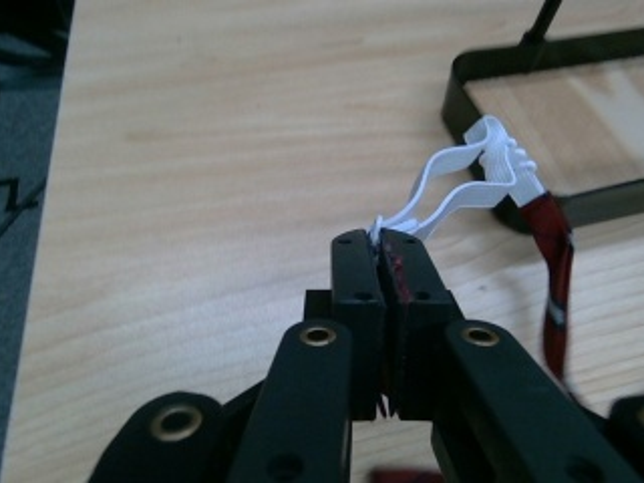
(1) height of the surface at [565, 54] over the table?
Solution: It's 1.8 centimetres up.
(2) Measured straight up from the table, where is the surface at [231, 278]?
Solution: Its height is 0.0 centimetres.
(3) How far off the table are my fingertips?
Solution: The drop is 6.7 centimetres.
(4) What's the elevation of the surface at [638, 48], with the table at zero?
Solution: It's 1.6 centimetres up.
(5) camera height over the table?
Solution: The camera is at 16.7 centimetres.
